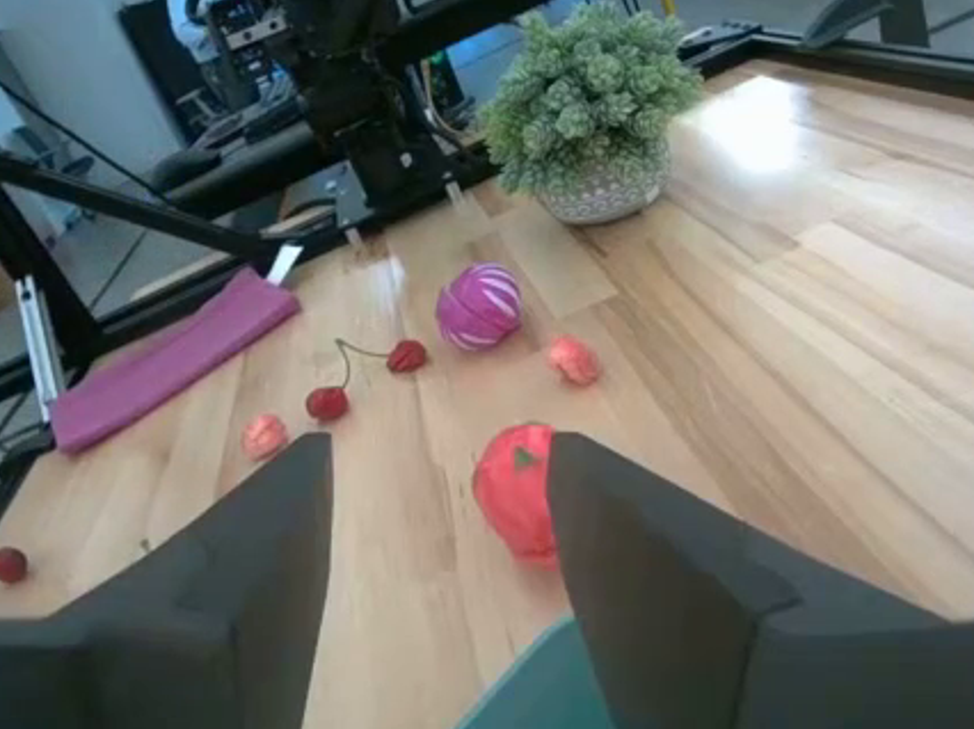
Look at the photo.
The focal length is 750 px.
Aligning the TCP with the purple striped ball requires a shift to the right.
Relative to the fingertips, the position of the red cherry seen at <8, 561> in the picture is lower.
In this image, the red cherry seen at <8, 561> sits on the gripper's left.
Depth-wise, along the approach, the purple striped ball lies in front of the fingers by 0.33 metres.
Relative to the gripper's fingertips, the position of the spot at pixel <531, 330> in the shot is higher.
